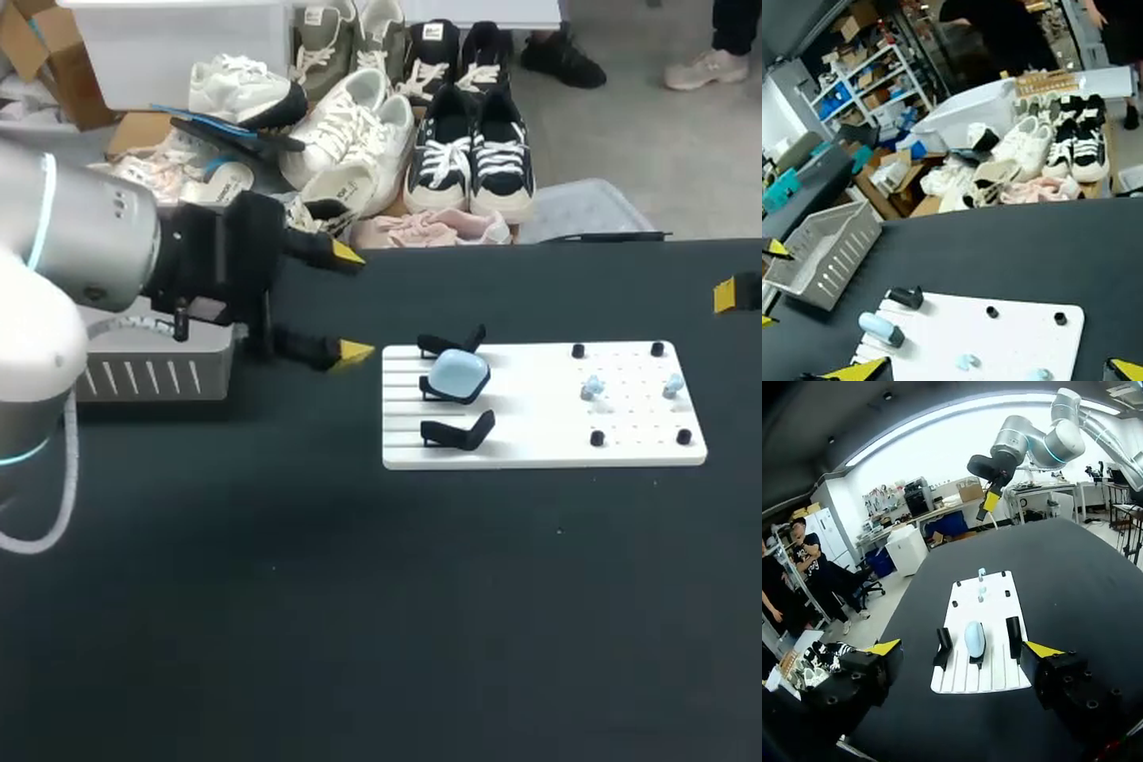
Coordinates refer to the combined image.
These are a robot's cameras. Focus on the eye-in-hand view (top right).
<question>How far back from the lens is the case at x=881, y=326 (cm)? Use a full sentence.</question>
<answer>The distance from the camera to the case at x=881, y=326 is 31 cm.</answer>
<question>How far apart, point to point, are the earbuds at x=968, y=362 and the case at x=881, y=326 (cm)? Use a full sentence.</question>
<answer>The distance from the earbuds at x=968, y=362 to the case at x=881, y=326 is 12 cm.</answer>
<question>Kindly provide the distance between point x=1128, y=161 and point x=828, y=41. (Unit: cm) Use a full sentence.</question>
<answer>Between point x=1128, y=161 and point x=828, y=41, the distance is 457 cm.</answer>
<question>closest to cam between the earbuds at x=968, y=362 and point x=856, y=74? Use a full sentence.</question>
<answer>From the camera's viewpoint, the closer of the earbuds at x=968, y=362 and point x=856, y=74 is the earbuds at x=968, y=362.</answer>
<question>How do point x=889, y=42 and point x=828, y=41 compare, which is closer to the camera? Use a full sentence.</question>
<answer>Looking at point x=889, y=42 and point x=828, y=41, what sits nearer the lens is point x=889, y=42.</answer>
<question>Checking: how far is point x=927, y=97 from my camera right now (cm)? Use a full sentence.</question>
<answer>From where the picture was taken, point x=927, y=97 is about 362 cm away.</answer>
